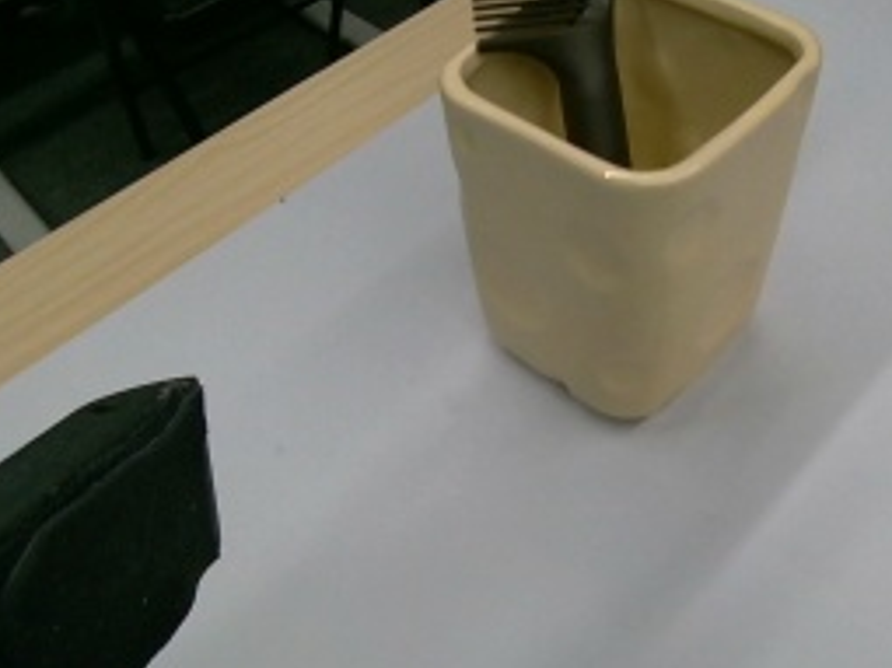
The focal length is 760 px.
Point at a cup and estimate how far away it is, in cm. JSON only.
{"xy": [620, 253], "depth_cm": 19.1}
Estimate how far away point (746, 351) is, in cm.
27.6
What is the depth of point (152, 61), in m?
0.96
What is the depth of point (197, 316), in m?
0.30
